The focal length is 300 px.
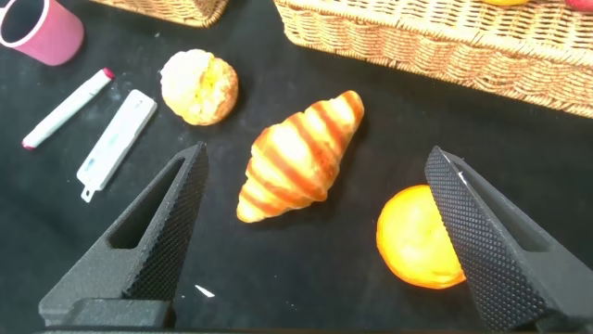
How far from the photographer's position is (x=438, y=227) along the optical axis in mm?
187

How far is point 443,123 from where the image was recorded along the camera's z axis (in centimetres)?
26.6

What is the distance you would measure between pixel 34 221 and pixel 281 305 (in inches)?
13.32

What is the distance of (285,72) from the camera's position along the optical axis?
0.323m

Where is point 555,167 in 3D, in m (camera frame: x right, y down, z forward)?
(0.205, -0.002, 0.234)

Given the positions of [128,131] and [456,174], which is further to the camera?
[128,131]

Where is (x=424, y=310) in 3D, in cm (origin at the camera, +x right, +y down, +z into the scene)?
(10.3, 11.1, 23.7)

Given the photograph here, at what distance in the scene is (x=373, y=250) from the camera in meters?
0.258

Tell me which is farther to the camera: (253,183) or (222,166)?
(222,166)

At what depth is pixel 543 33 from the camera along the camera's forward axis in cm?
25.2

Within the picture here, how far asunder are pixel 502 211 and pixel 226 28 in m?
0.356

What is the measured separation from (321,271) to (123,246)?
0.210 m

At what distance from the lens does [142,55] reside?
1.277 ft

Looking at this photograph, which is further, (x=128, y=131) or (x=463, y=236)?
(x=128, y=131)

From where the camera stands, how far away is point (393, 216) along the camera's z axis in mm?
204

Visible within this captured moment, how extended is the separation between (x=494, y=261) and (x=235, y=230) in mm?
247

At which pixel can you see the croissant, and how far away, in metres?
(296, 159), 0.248 metres

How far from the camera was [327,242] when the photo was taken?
271 millimetres
